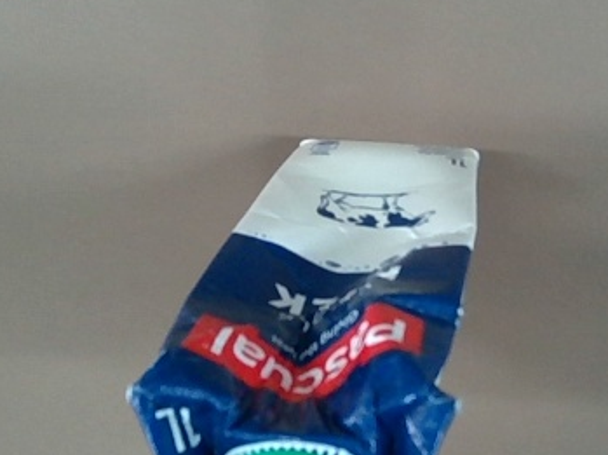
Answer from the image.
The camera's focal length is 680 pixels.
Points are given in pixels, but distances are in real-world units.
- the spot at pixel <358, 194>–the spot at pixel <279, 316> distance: 0.070 m
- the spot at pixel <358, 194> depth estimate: 0.198 m
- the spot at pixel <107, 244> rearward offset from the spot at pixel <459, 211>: 0.162 m
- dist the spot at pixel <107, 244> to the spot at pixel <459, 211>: 0.218 m
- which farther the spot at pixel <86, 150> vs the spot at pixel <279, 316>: the spot at pixel <86, 150>
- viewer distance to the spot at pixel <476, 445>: 0.364 m
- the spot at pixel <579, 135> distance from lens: 0.304 m
